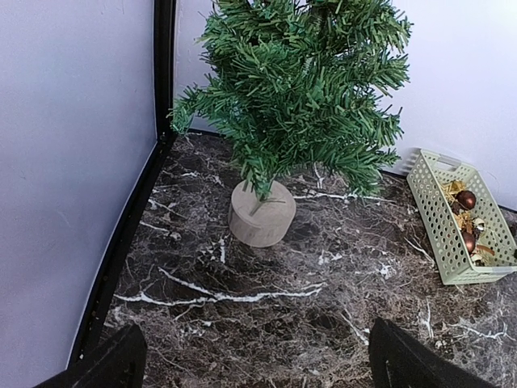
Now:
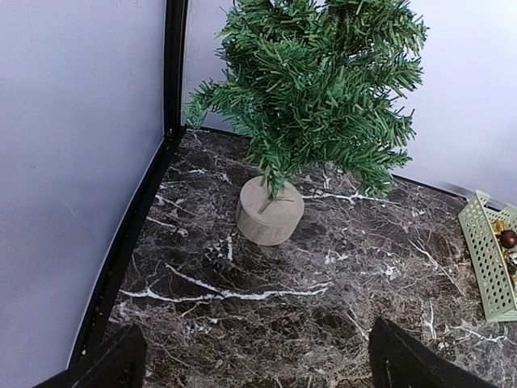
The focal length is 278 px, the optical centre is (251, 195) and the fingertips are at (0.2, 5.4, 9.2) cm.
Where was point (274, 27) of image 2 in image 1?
[254, 29]
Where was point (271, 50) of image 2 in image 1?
[250, 54]
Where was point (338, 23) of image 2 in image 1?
[321, 22]
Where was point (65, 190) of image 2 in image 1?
[57, 197]
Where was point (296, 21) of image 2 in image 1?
[275, 23]
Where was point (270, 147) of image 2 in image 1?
[252, 151]
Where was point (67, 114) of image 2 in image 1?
[57, 121]
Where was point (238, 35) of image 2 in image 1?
[218, 40]
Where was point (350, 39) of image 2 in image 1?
[333, 38]
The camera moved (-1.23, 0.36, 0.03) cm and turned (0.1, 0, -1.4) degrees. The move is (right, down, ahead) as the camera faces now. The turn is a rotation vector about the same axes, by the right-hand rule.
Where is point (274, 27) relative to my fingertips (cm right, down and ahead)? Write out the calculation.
Same point in image 1: (254, 29)
Lens distortion: too large to triangulate
Estimated depth ≈ 19.6 cm
Right of the camera ≈ 1.8 cm
Down from the camera ≈ -13.6 cm
Offset = (right, down, depth) - fingertips = (1.8, -13.6, 19.6) - (0.2, 5.4, 9.2) = (1.6, -19.0, 10.4) cm
Between the fingers? no
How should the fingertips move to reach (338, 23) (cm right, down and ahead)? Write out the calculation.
Same point in image 1: (321, 22)
Lens distortion: too large to triangulate
Estimated depth ≈ 19.1 cm
Right of the camera ≈ 7.2 cm
Down from the camera ≈ -14.2 cm
Offset = (right, down, depth) - fingertips = (7.2, -14.2, 19.1) - (0.2, 5.4, 9.2) = (7.0, -19.6, 9.9) cm
Between the fingers? no
